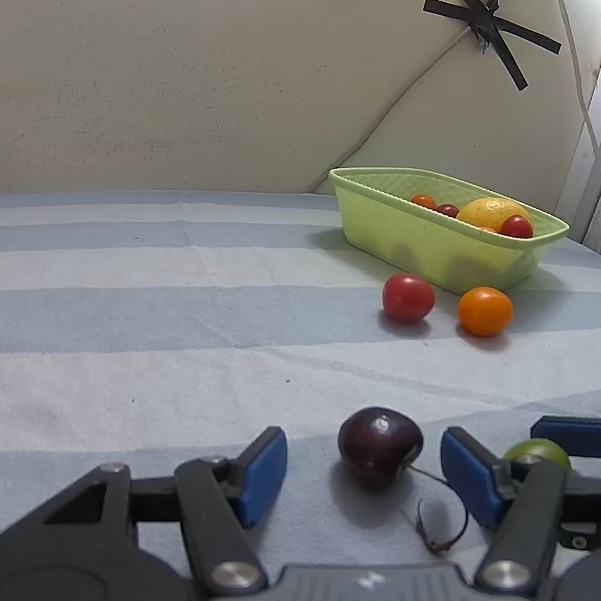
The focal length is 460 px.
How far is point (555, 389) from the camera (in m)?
0.238
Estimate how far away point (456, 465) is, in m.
0.130
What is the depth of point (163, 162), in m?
0.416
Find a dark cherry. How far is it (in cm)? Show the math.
Position in the image: (380, 447)
Endpoints: (349, 473), (403, 414)
Span in the image = √((403 - 349)² + (473 - 414)²) = 80 px
Real span ≈ 2.7 cm
Depth = focal length · real span / span in the image = 460 · 2.7 / 80 = 15.5 cm
